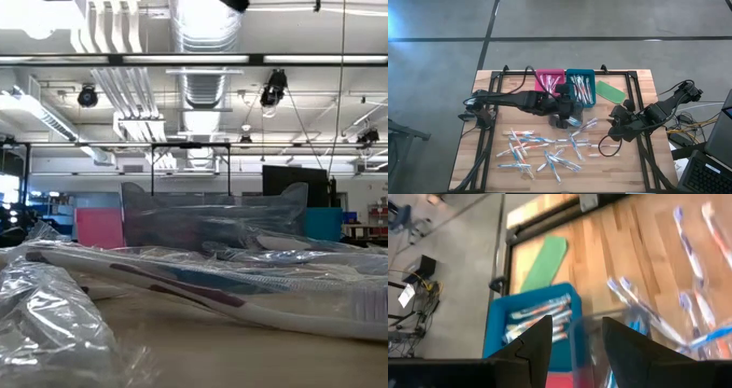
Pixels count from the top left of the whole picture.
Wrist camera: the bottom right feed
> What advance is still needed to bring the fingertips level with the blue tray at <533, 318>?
12.3 inches or so.
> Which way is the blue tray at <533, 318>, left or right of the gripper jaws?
That's left.
